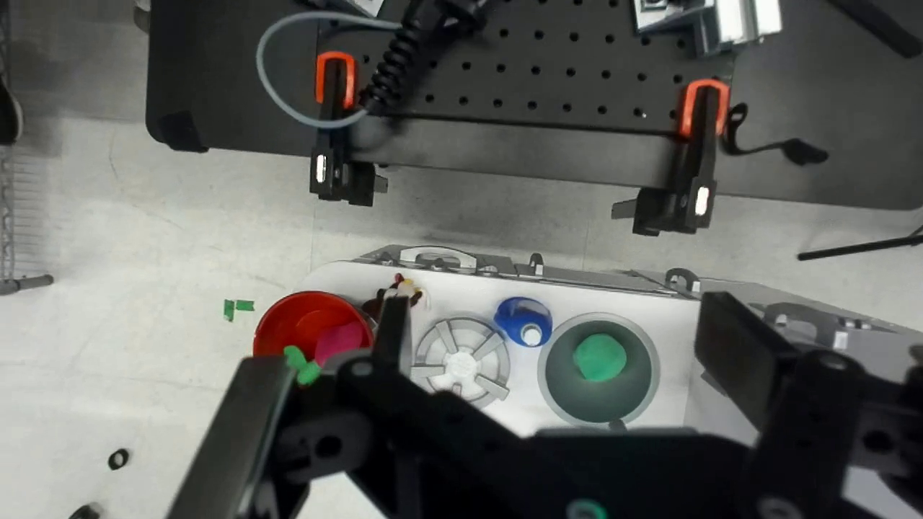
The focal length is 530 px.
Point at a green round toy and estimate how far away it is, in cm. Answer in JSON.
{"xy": [601, 359], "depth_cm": 74.5}
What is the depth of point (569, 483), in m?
0.076
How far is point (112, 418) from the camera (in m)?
1.284
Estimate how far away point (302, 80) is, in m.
0.406
